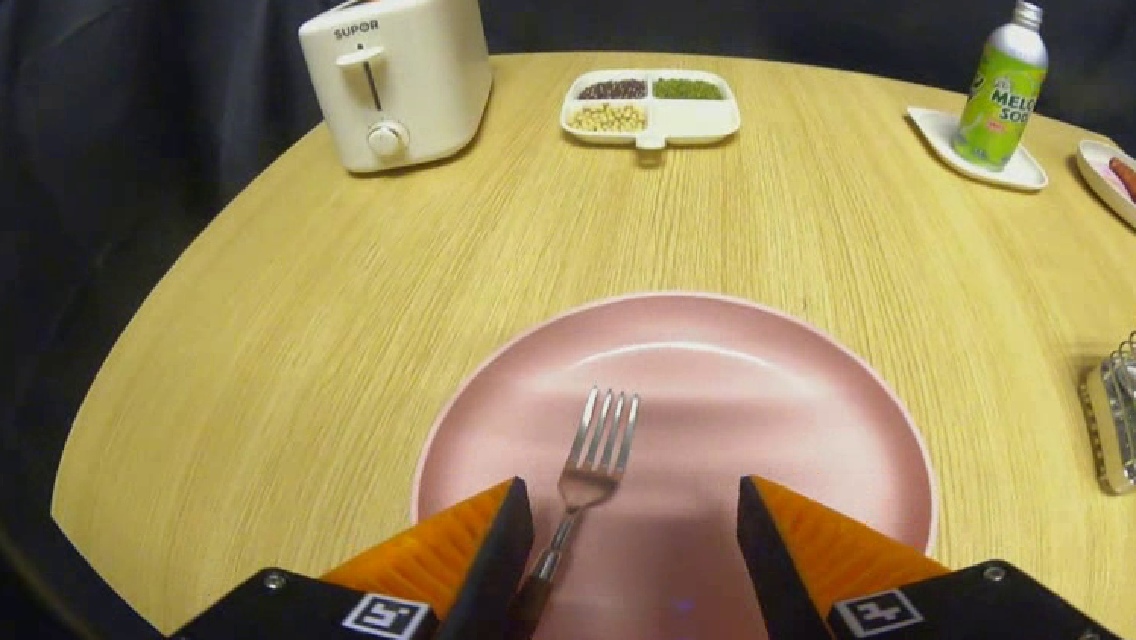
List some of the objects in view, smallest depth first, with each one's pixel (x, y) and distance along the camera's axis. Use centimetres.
green bottle: [1004, 90], 31.5 cm
white saucer: [1022, 171], 38.1 cm
white divided tray: [668, 122], 41.2 cm

